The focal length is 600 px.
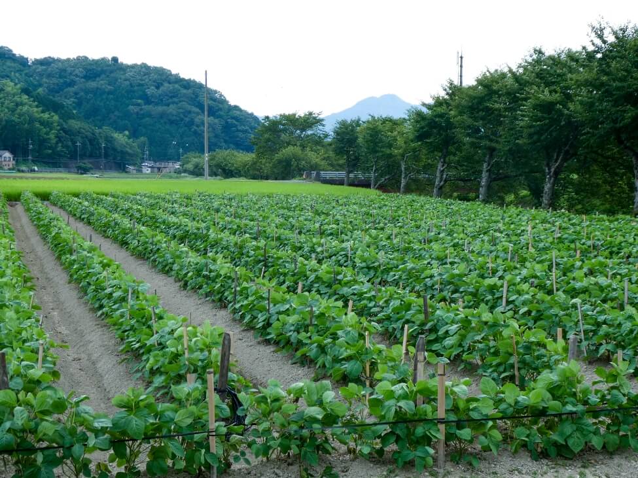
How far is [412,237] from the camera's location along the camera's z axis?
15906mm

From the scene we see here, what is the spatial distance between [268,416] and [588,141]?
97.2 feet

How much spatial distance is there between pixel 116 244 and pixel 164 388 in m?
13.7

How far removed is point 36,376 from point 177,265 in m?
8.59

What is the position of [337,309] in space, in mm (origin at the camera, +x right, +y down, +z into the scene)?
(232, 895, 7539)

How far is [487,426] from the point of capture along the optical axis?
498 cm

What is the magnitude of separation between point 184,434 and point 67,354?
17.5ft

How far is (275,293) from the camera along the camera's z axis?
352 inches

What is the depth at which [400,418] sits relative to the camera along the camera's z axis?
497 cm

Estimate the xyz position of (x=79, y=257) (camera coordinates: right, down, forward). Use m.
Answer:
(-5.31, 0.42, 13.19)

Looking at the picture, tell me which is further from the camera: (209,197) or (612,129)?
(209,197)

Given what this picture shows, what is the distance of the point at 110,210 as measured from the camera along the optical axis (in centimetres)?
2862

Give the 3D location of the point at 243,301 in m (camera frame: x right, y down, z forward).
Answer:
(-1.24, 1.03, 9.75)

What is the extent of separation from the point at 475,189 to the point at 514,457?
174 feet

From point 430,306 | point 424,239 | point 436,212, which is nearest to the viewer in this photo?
point 430,306

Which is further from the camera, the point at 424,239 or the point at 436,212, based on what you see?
the point at 436,212

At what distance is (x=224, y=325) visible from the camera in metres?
10.2

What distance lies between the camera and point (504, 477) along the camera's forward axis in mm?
4887

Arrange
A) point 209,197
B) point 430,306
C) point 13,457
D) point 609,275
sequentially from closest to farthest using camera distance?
point 13,457
point 430,306
point 609,275
point 209,197

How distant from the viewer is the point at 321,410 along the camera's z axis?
4812 mm

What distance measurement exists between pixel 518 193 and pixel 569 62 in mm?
21023

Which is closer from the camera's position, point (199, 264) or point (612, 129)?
point (199, 264)

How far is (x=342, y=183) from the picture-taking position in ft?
225
